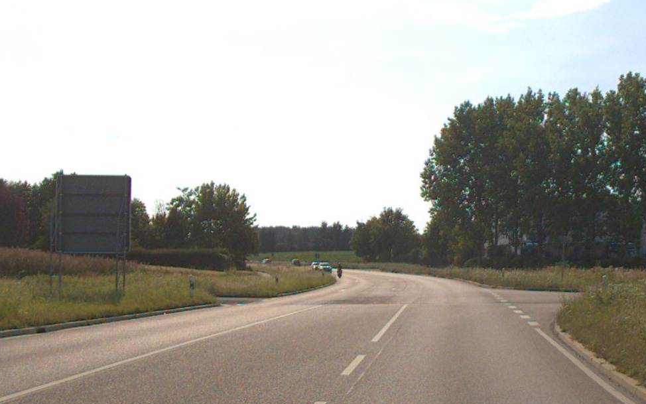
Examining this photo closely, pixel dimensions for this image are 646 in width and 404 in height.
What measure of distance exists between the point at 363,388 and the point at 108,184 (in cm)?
2574

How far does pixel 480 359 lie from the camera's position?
17186mm

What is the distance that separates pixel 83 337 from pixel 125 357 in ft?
15.1

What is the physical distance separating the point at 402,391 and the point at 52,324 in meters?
13.6

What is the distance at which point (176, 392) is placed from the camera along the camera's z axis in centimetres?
1275

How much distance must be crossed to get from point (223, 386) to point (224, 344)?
22.7 ft

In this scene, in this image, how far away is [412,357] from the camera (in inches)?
685

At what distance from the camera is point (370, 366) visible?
15.9m

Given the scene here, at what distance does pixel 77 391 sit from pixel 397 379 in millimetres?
4064

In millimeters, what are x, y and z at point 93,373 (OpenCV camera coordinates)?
(-3089, 2223, 14759)

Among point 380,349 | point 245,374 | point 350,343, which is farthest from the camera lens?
point 350,343

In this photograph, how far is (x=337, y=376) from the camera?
14.5 m

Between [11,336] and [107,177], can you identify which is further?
[107,177]

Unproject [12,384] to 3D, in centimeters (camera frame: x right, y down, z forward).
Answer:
(-383, 216, 1359)

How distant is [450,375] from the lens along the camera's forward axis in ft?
48.7

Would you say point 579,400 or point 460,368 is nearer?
point 579,400

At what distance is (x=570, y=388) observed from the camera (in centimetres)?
1324

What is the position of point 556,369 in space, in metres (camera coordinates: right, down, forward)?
(3.45, 2.36, 15.58)

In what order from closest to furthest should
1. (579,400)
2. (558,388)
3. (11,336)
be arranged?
(579,400) < (558,388) < (11,336)

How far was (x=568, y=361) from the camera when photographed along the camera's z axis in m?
16.8

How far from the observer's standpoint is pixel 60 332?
24.0 m

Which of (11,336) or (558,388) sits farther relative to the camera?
(11,336)

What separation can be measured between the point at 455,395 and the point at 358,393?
1157mm
